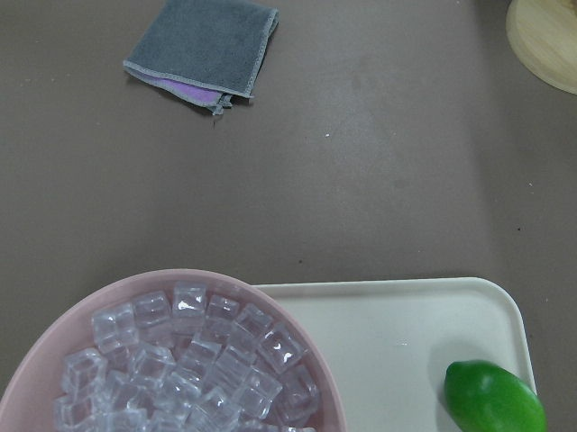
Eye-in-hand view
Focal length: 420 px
estimated width of the ice cube located at (189, 299) (cm) = 2.1
